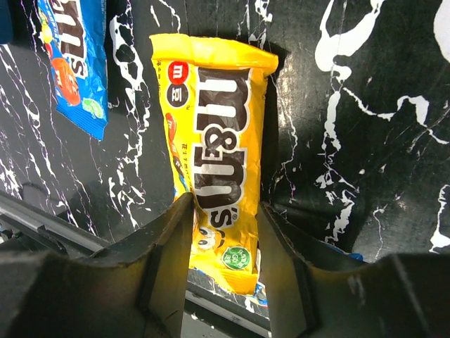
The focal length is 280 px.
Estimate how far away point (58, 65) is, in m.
0.18
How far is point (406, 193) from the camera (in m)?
0.12
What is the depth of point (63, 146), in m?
0.26
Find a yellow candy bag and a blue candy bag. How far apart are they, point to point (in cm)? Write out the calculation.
Yellow candy bag: at (211, 79), depth: about 12.7 cm
Blue candy bag: at (74, 24), depth: about 15.6 cm
Offset across the image: about 9.1 cm
Depth offset = 15.6 - 12.7 = 2.9 cm
Straight-line distance = sqrt(offset across the image^2 + depth offset^2) = sqrt(9.1^2 + 2.9^2) = 9.6 cm
